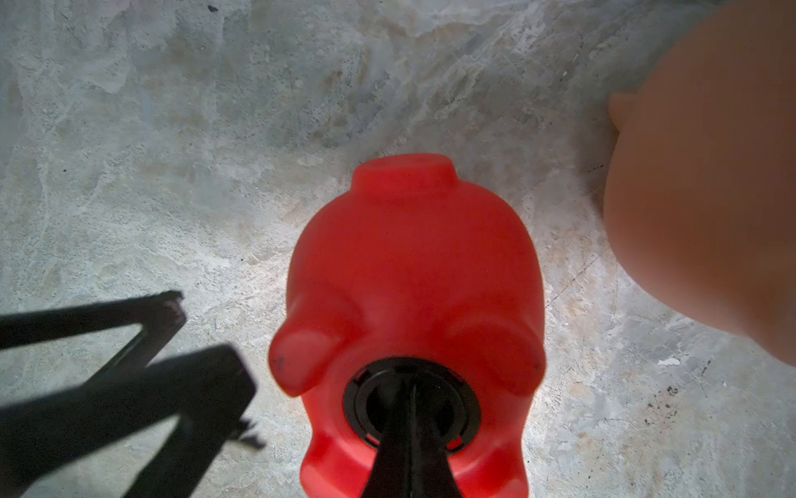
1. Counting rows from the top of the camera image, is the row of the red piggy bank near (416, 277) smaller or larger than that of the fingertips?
Smaller
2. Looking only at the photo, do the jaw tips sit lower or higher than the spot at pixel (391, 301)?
Lower
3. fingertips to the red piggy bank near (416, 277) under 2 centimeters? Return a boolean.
False
